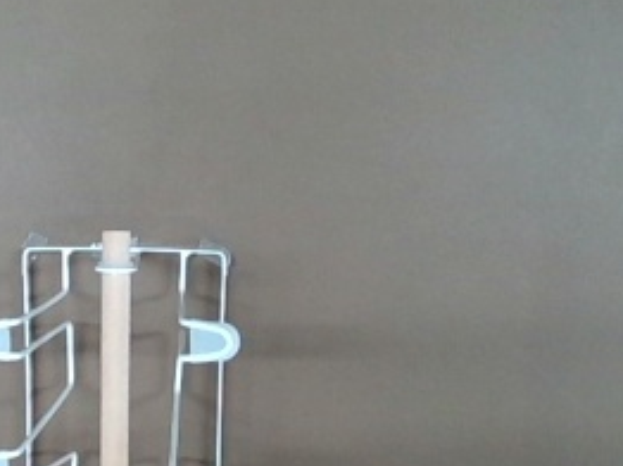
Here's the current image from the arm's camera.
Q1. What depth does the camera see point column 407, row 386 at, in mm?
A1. 635 mm.

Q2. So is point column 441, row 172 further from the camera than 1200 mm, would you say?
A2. No.

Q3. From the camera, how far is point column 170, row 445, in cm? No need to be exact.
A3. 61 cm.

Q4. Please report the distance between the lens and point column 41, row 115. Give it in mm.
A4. 593 mm.

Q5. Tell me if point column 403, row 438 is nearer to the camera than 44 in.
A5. Yes.

